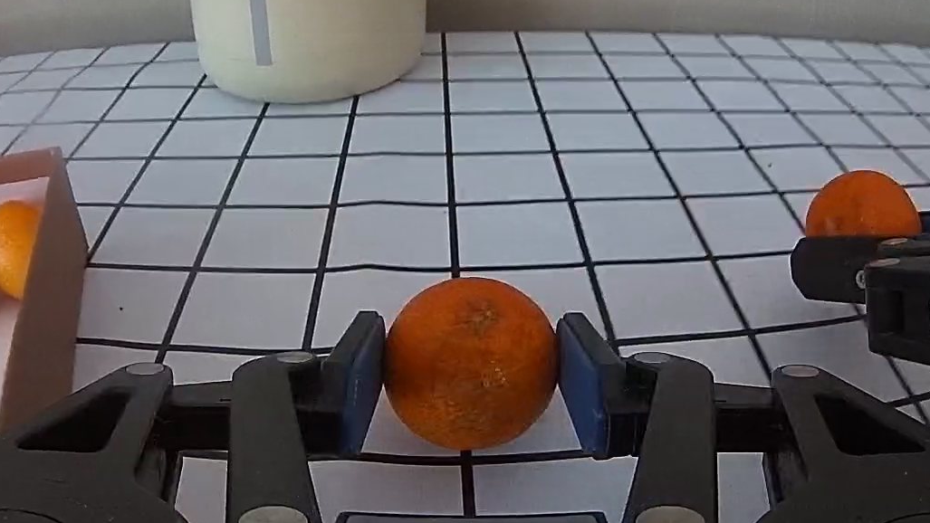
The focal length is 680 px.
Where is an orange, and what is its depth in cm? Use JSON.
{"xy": [470, 363], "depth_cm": 12.9}
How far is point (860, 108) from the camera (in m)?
0.356
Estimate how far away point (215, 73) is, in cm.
34.7
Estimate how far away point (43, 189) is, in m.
0.208
